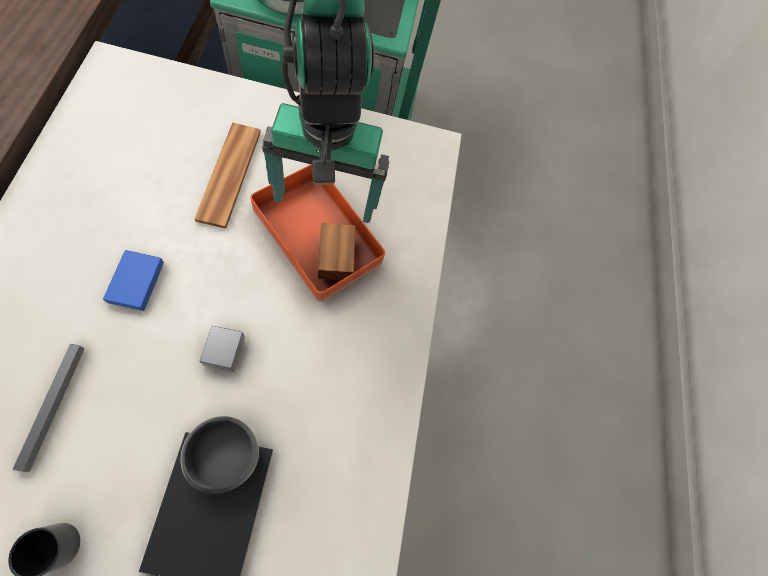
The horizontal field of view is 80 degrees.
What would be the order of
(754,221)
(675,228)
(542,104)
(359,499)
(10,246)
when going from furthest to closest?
(542,104) → (675,228) → (754,221) → (10,246) → (359,499)

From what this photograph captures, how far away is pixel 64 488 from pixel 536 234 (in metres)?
1.582

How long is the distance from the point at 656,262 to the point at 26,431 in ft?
6.387

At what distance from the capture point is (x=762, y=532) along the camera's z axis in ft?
3.842

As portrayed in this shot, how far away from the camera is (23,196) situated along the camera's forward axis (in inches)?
30.69

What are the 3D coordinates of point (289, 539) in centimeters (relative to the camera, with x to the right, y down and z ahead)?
(-13.5, 35.8, 65.6)

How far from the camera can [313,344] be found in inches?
29.98

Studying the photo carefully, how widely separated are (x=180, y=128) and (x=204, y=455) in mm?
596

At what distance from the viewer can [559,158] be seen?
1.899 m

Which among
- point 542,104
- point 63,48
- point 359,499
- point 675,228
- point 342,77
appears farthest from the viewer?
point 542,104

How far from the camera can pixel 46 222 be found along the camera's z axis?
2.523 feet

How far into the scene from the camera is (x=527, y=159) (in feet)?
6.142

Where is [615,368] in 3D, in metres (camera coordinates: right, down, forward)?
(0.802, 0.279, 1.595)

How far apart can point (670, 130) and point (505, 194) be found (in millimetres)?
794

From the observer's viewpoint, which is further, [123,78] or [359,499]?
[123,78]

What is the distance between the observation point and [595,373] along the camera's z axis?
5.174 ft

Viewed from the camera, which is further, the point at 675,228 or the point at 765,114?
the point at 675,228

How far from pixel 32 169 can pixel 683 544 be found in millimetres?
1869

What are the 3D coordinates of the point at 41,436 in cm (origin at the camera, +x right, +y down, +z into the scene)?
(-48.1, 20.8, 64.6)

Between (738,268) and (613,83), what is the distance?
1109 millimetres

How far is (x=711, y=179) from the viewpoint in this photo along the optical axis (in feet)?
5.344

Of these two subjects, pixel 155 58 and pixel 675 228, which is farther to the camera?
pixel 675 228

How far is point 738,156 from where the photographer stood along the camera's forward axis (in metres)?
1.529
